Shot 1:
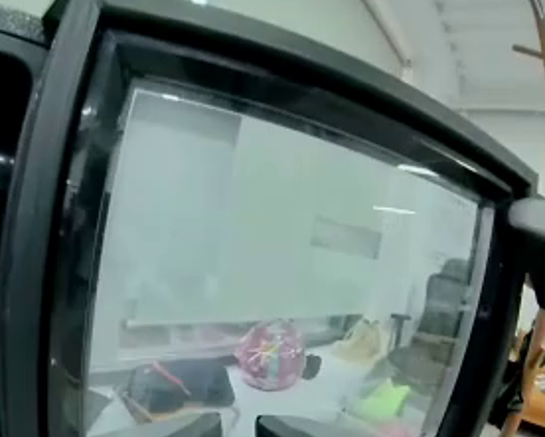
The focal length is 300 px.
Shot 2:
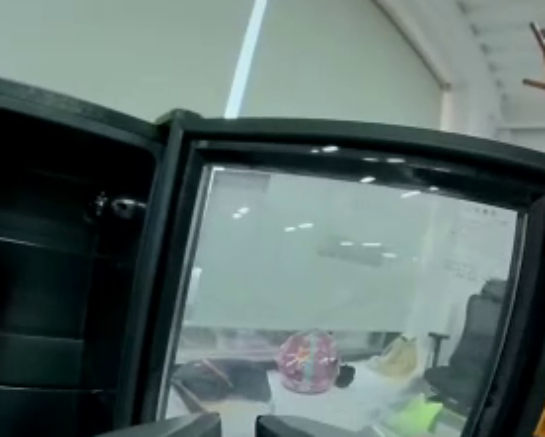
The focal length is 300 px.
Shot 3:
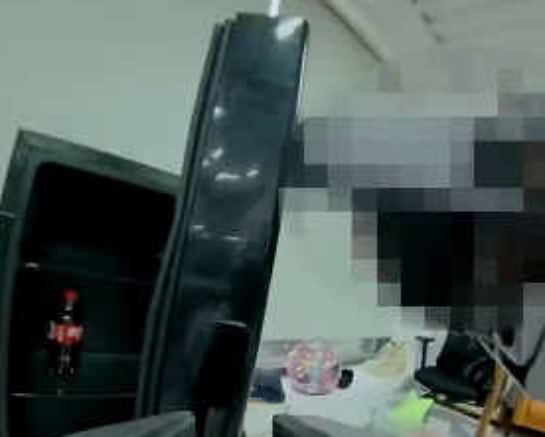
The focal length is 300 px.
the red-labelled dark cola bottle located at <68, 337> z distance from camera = 42.3 cm.
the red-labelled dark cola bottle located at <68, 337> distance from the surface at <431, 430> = 201.4 cm.
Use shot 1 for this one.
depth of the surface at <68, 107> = 13.0 cm.
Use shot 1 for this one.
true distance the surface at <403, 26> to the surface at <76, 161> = 244.9 cm.
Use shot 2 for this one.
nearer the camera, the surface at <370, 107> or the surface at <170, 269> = The surface at <170, 269>.
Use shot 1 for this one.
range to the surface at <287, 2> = 116.6 cm.
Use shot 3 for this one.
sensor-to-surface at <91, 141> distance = 82.9 cm.
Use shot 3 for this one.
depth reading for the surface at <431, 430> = 146.0 cm.
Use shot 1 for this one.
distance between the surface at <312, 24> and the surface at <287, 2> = 18.4 cm.
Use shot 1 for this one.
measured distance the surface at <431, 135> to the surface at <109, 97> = 20.4 cm.
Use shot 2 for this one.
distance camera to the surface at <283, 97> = 119.7 cm.
